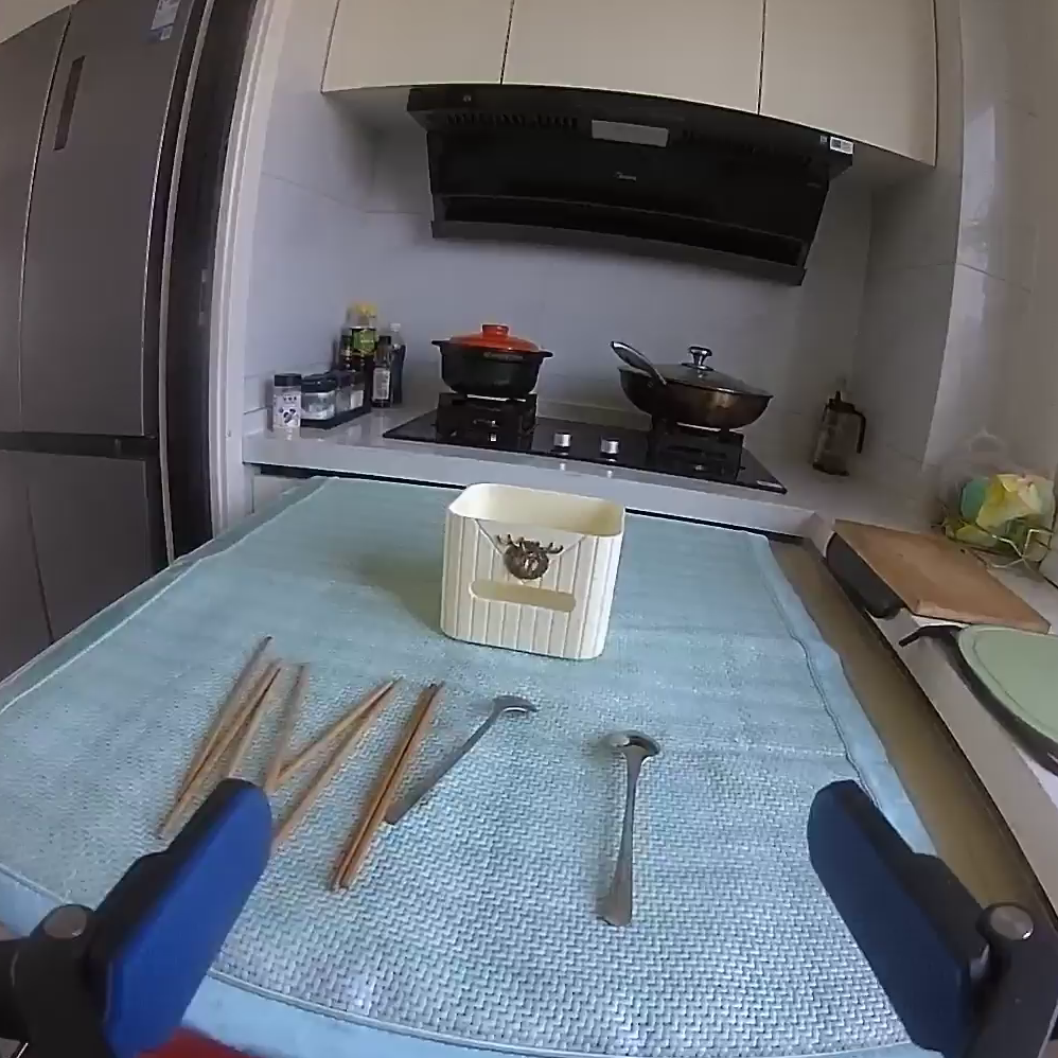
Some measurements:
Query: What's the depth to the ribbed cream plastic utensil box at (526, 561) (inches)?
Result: Approx. 23.0 inches
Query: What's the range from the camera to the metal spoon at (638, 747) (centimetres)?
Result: Approx. 49.8 centimetres
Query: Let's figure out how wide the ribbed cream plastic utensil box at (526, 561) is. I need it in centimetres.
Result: Approx. 16.0 centimetres
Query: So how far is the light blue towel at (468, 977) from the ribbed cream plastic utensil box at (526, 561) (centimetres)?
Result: Approx. 36.9 centimetres
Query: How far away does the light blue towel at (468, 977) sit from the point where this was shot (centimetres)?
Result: Approx. 29.3 centimetres
